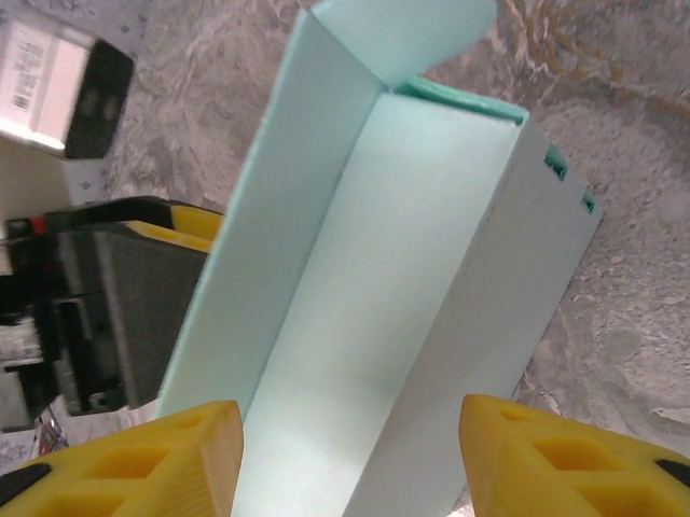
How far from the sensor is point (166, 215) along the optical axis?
7.61 inches

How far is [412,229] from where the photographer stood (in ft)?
0.33

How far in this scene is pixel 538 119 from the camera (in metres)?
0.19

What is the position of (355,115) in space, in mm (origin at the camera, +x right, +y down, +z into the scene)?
(2, -36, 105)

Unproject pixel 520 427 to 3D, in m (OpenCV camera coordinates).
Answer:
(0.031, 0.030, 0.074)

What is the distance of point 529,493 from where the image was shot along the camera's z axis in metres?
0.06

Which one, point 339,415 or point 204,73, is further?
point 204,73

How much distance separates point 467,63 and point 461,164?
153 millimetres

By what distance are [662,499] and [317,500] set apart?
0.267ft

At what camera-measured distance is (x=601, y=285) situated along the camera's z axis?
16.4 cm

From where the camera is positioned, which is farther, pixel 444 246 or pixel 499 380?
pixel 499 380

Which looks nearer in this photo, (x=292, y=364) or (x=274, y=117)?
(x=274, y=117)

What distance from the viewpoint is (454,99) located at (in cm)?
10.0

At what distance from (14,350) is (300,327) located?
88 millimetres

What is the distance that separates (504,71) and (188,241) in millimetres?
169

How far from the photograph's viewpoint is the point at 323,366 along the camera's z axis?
11.2 centimetres

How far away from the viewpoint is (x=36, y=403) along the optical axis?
0.13 meters

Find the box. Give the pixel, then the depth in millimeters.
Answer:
(399, 248), 103 millimeters
